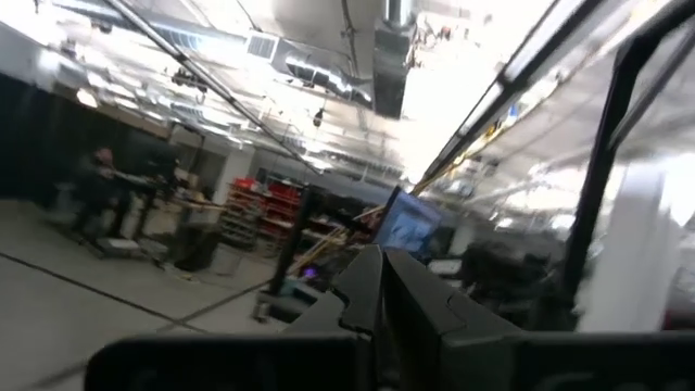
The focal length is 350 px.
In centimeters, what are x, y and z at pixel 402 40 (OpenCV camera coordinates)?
(43.7, -133.9, 296.8)

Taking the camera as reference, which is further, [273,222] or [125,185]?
[273,222]

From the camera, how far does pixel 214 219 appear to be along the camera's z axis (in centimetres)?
453.2

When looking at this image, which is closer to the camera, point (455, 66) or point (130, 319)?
point (130, 319)

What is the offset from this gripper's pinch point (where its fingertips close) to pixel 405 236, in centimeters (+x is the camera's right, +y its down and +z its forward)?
(19.3, 12.0, 119.7)

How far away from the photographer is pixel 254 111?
5221 millimetres

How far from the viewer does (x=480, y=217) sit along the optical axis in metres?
4.951

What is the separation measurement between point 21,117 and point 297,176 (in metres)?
3.307

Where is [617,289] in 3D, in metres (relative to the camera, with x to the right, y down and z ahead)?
(2.544, 0.866, 3.318)

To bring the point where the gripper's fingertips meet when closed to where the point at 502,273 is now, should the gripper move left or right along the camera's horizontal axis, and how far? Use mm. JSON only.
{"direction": "right", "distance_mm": 180}

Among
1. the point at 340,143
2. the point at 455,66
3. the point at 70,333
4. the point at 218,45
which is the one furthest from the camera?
the point at 340,143

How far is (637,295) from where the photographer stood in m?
3.213

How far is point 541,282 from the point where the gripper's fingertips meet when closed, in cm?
34.6

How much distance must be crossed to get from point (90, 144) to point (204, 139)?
142.9 centimetres

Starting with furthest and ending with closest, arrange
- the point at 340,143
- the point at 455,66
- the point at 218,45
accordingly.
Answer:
the point at 340,143
the point at 218,45
the point at 455,66

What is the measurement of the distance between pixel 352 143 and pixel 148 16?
2.951 m

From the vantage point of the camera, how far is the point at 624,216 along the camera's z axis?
11.163 feet

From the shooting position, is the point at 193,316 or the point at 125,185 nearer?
the point at 193,316

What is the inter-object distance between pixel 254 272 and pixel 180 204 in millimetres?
1315

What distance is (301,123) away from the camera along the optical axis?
533.2 centimetres

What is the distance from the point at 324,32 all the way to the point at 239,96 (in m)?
2.227

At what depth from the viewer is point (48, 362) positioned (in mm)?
1905

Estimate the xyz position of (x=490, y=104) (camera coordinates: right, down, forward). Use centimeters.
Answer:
(107.1, -72.1, 268.9)

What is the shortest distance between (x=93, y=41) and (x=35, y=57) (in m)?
0.696

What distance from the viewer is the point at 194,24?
3.823m

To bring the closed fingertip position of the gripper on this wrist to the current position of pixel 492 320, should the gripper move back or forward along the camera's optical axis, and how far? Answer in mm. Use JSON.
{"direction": "back", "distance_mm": 48}

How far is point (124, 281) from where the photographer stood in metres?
3.221
